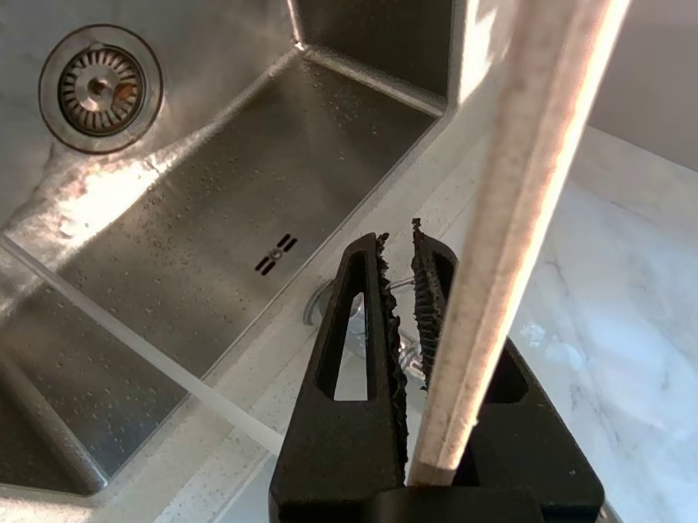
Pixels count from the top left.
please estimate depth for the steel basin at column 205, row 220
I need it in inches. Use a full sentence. Seen from the camera, the steel basin at column 205, row 220 lies at a depth of 20.0in.
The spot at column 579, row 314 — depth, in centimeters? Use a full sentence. The spot at column 579, row 314 sits 53.9cm from the camera.
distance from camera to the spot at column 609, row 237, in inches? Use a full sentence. Along the camera's viewing axis, the spot at column 609, row 237 is 23.1in out.
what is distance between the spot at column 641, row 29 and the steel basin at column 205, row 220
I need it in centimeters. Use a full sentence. Going straight from the spot at column 641, row 29 to the steel basin at column 205, row 220 covers 52.4cm.
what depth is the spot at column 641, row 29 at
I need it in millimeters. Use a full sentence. The camera sees the spot at column 641, row 29 at a depth of 549mm.
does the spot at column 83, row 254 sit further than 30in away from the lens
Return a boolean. False
